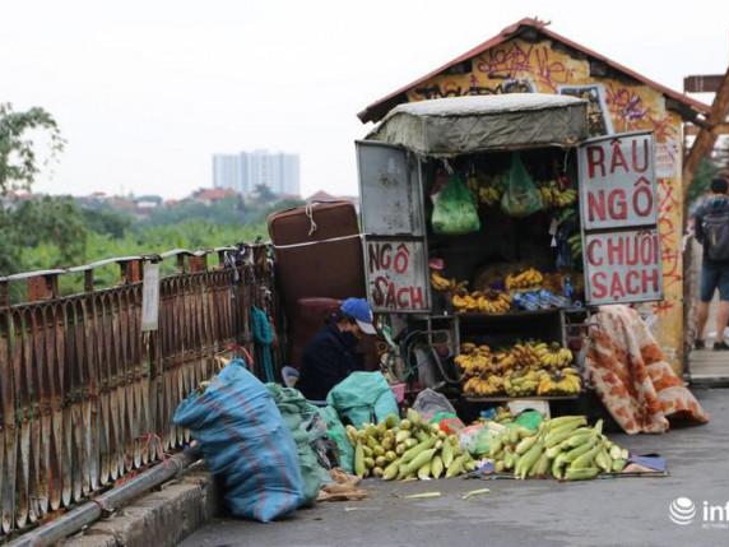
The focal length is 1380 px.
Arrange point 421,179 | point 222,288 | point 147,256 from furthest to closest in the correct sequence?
1. point 421,179
2. point 222,288
3. point 147,256

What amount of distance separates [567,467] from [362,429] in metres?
1.72

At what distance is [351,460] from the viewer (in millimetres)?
10072

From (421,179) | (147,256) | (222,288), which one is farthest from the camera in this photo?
(421,179)

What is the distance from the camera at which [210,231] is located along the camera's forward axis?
5201 centimetres

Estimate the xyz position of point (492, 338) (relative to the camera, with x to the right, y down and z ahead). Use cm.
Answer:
(125, 64, 1346)

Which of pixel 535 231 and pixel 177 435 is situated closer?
pixel 177 435

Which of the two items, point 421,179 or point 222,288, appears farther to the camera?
point 421,179

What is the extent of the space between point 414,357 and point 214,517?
456 cm

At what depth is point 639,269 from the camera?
11966mm

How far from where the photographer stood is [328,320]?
11426 millimetres

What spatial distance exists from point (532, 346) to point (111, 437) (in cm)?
553

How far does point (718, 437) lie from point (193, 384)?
14.7 feet

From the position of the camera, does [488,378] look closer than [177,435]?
No

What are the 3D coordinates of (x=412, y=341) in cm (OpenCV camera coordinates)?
(44, 63, 1277)

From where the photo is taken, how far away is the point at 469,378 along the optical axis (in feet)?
39.4

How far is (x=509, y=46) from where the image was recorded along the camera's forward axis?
1423cm

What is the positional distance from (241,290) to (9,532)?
5083mm

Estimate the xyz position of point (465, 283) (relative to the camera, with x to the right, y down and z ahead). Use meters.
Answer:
(0.94, 0.09, 12.72)

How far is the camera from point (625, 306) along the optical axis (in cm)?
1281

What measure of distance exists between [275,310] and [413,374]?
140 cm

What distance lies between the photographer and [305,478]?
8.78 meters

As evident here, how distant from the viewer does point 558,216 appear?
1261 centimetres
